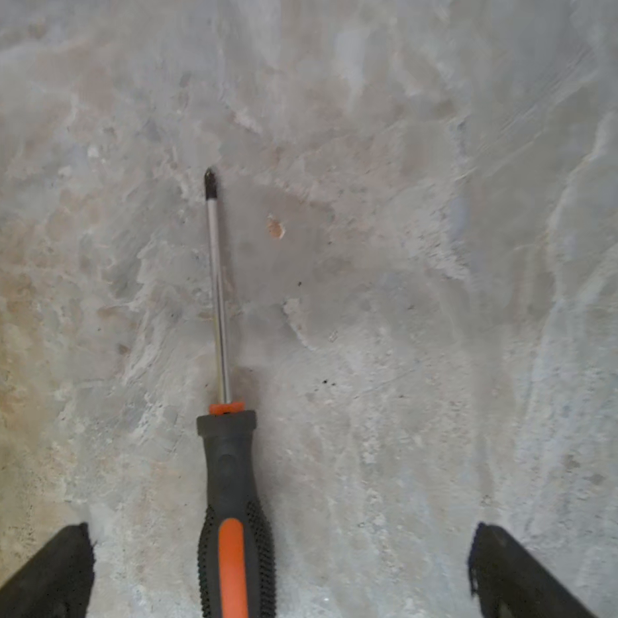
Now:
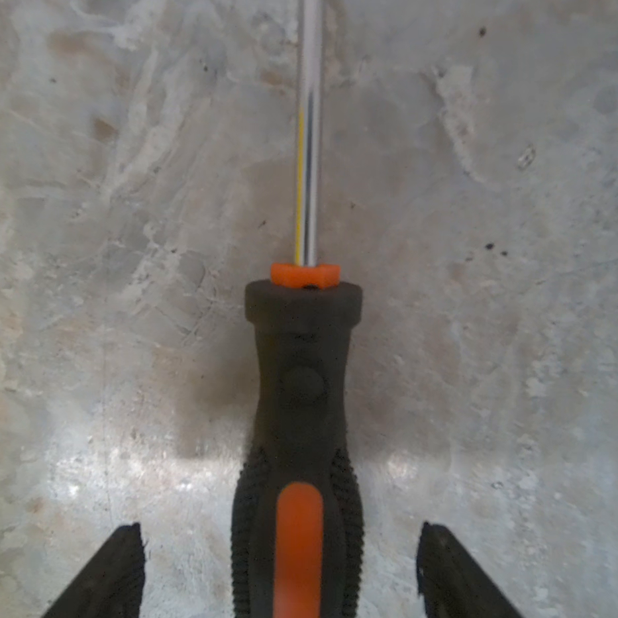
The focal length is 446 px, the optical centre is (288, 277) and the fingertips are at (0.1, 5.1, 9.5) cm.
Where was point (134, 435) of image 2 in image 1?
[140, 521]
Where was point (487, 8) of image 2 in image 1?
[300, 273]
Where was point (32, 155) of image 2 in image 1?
[86, 366]
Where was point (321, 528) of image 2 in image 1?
[243, 544]
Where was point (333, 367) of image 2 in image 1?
[243, 452]
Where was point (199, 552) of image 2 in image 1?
[183, 602]
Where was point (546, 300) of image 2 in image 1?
[362, 406]
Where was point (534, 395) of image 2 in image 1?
[369, 463]
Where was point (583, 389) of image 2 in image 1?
[396, 455]
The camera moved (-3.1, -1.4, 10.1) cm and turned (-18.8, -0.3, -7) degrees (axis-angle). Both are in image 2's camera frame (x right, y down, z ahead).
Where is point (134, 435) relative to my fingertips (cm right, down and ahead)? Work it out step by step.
In image 1: (140, 521)
Lens distortion: small, but non-square pixels can throw off triangulation
Depth by eye ≈ 11.7 cm
Right of the camera ≈ -4.1 cm
Down from the camera ≈ 3.9 cm
Offset = (right, down, depth) - fingertips = (-4.1, 3.9, 11.7) - (0.1, 5.1, 9.5) = (-4.2, -1.2, 2.2) cm
Between the fingers? no
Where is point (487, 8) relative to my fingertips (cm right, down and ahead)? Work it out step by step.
In image 1: (300, 273)
Lens distortion: small
With the camera's turn undone = (300, 273) rotated by (18.8, 0.3, 7) degrees = (313, 123)
Disparity in x = 313 - 487 = -174 px
Pixels from centre = 313 - 288 = 25 px
Depth = (focal length * move right - pixels from centre * move ahead) / disparity = (446 * (-3.1) - 25 * 10.1) / (-174) = (-1382.6 - 252.5) / (-174) = -1635.1 / (-174) = 9.4 cm
Right of the camera ≈ 4.2 cm
Down from the camera ≈ -5.3 cm
Offset = (right, down, depth) - fingertips = (4.2, -5.3, 9.4) - (0.1, 5.1, 9.5) = (4.1, -10.4, -0.1) cm
Between the fingers? no
